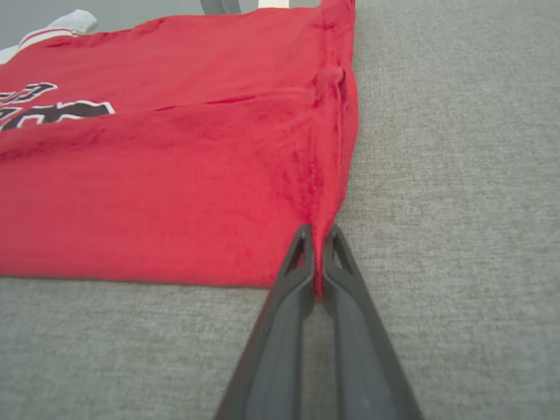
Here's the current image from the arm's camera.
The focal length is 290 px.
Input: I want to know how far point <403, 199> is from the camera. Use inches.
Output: 4.3
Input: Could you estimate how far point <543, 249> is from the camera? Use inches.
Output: 3.4
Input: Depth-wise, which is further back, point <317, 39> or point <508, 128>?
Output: point <317, 39>
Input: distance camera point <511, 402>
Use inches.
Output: 2.7
